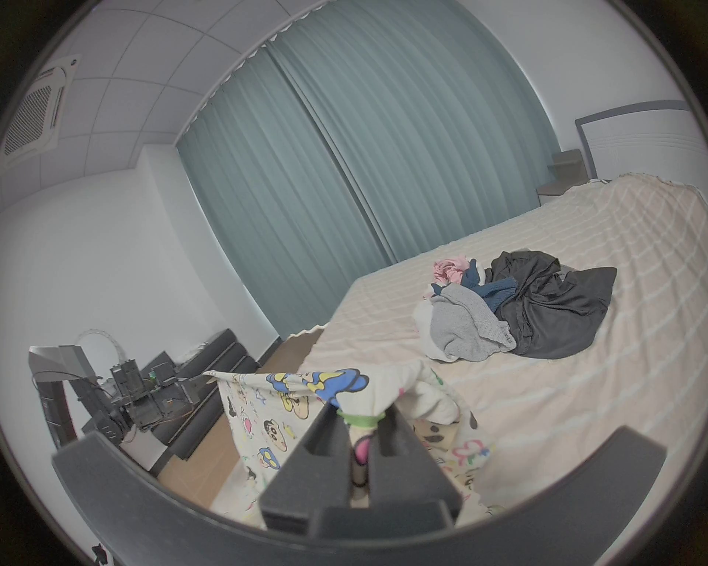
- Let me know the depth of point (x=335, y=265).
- Approximately 170.3 cm.
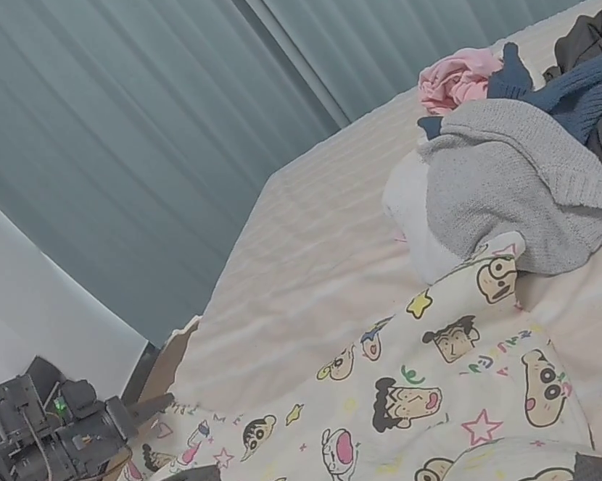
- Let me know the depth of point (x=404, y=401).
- Approximately 26.4 cm.
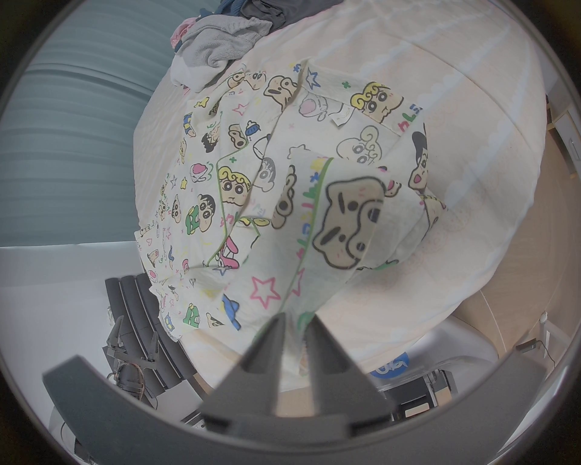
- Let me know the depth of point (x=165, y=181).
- Approximately 28.8 cm.
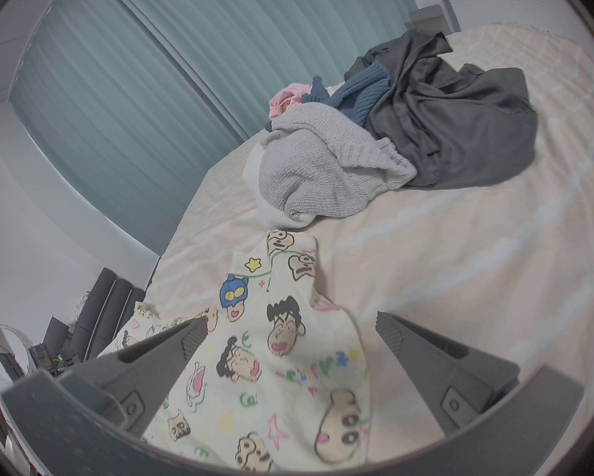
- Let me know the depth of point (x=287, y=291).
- Approximately 16.5 cm.
